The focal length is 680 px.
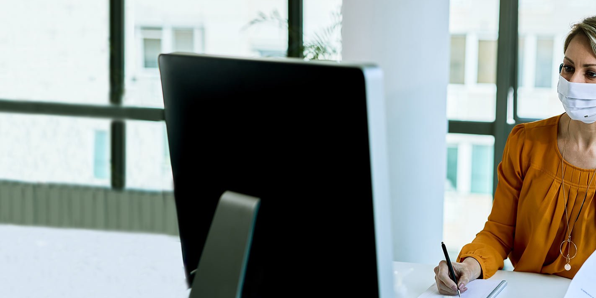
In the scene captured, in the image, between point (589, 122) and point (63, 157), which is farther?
point (63, 157)

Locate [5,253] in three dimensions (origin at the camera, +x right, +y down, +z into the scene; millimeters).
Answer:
(-1858, 668, 4445)

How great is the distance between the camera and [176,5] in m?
4.60

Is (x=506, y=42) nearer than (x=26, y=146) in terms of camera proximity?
Yes

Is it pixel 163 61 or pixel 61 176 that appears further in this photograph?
pixel 61 176

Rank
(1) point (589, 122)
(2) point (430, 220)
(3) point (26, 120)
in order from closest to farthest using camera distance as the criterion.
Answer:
(1) point (589, 122) < (2) point (430, 220) < (3) point (26, 120)

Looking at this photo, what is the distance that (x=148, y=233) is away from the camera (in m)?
4.88

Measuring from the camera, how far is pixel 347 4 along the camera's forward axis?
122 inches

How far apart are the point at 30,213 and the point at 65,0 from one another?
156 centimetres

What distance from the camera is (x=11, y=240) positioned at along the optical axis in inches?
187

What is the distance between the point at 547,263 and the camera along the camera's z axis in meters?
1.94

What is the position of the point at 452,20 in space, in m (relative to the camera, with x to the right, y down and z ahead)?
(0.86, -0.72, 3.80)

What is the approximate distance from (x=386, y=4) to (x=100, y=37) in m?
2.45

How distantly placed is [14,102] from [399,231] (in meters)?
3.13

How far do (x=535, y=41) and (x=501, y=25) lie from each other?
21 centimetres

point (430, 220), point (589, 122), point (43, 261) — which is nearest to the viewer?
point (589, 122)

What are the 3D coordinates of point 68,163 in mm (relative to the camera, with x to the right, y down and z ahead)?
(-1646, 104, 5018)

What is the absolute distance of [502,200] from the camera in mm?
2004

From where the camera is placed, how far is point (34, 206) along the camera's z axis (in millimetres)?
5092

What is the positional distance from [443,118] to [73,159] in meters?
2.97

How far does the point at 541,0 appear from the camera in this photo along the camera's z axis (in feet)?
11.8

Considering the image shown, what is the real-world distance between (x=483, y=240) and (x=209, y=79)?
3.65 feet

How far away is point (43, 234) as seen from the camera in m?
4.89
